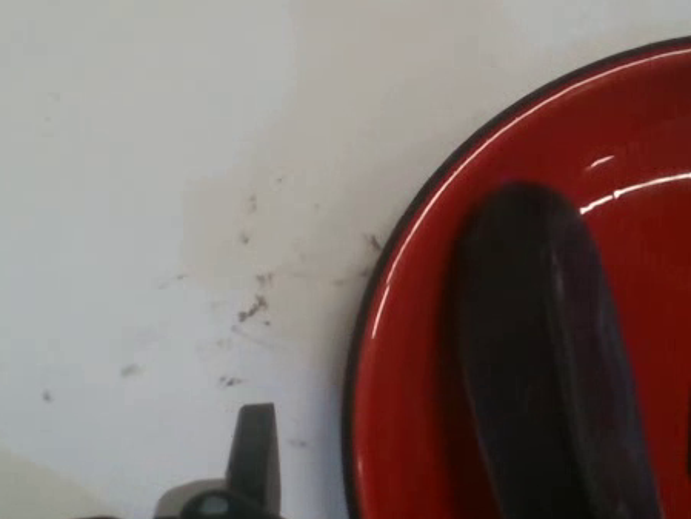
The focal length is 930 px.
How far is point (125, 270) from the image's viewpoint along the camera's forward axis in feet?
1.088

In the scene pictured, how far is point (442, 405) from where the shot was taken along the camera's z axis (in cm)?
29.4

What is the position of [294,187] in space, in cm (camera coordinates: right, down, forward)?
(-1.8, -2.6, 33.5)

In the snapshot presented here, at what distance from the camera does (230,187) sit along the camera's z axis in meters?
0.338

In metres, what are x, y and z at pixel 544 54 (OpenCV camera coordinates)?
(0.071, -0.074, 0.341)

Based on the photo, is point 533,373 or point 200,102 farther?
point 200,102

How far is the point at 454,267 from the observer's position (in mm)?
298

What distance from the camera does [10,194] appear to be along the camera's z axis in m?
0.348

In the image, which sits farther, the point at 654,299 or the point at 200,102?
the point at 200,102

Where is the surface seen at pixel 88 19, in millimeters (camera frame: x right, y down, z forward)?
(-103, -97, 372)

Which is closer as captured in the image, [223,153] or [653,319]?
[653,319]

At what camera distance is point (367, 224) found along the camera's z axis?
0.327m

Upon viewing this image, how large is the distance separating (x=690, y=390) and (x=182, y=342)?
0.164 meters

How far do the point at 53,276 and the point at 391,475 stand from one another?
0.475 ft

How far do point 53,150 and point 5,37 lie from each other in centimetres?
5.8

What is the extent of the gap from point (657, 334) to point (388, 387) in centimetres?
8.7

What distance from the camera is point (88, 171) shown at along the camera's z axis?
1.140 feet

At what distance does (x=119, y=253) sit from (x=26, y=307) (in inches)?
1.50

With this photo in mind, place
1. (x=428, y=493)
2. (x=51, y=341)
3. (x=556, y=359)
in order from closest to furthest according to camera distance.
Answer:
1. (x=556, y=359)
2. (x=428, y=493)
3. (x=51, y=341)

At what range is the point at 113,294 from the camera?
0.329 m

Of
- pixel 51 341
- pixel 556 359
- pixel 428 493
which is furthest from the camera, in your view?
pixel 51 341

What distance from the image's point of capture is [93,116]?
356mm

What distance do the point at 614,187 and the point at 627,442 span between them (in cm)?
9.8
